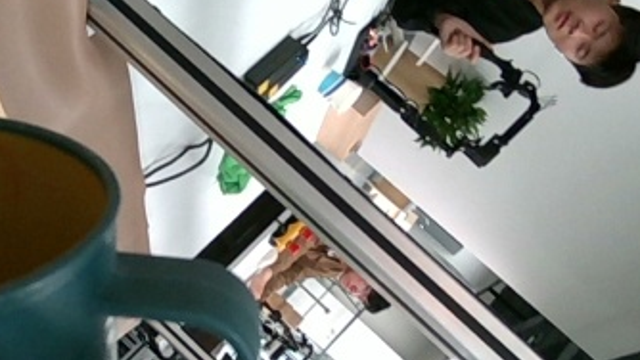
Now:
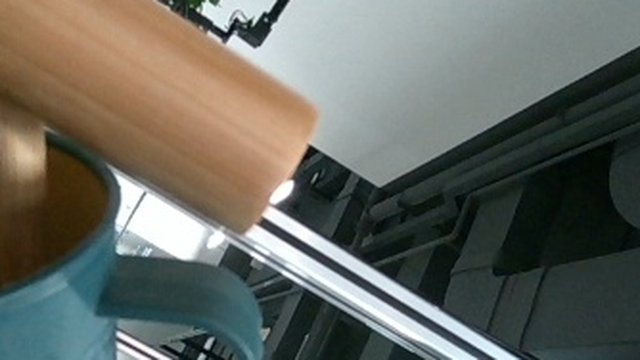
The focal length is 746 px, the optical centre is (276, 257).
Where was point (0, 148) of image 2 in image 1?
moved
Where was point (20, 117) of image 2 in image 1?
moved
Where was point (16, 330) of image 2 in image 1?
moved
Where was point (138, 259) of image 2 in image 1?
moved
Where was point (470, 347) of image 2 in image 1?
out of view
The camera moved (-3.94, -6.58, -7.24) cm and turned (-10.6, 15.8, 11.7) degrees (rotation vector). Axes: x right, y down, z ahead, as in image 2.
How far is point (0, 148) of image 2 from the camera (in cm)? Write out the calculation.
In image 1: it moved, so can't triangulate
Depth ≈ 10.9 cm
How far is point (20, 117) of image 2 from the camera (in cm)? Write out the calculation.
In image 1: it moved, so can't triangulate
Depth ≈ 10.7 cm
